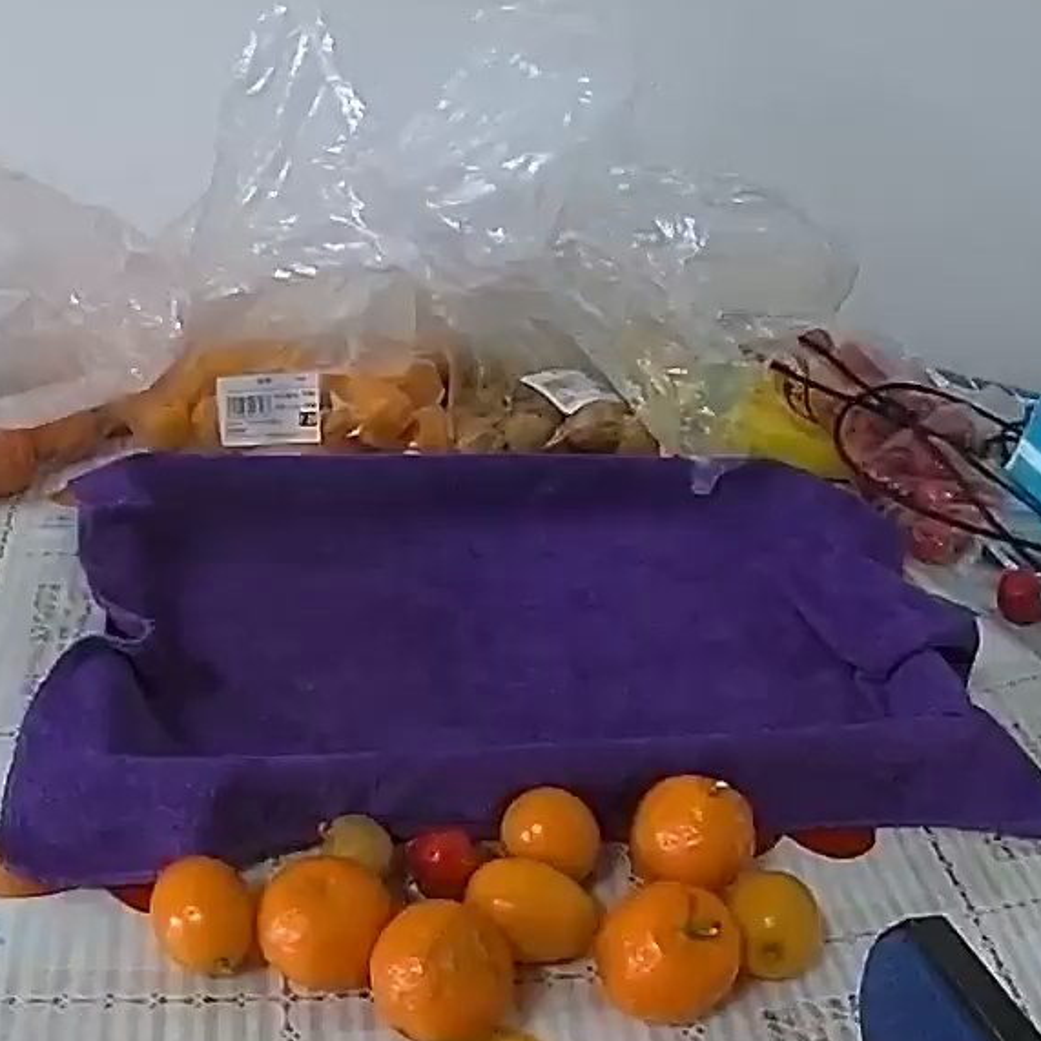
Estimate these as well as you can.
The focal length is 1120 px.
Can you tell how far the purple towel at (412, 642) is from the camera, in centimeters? 46.6 cm
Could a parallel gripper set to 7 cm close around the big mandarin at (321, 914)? yes
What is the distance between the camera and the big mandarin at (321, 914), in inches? 12.5 in
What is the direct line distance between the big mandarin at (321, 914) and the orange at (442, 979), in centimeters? 4.2 cm
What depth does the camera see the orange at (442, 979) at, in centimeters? 29.7 cm
